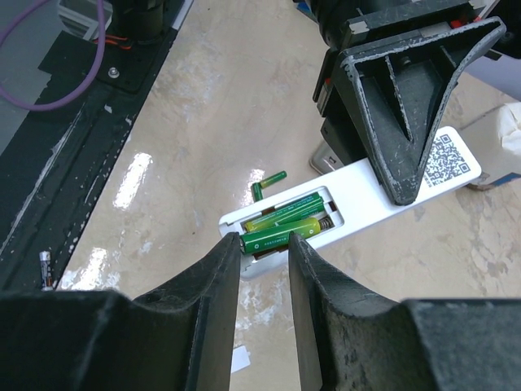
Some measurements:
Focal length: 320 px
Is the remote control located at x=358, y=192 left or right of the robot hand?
Hmm, right.

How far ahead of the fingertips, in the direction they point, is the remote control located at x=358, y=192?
3.0 cm ahead.

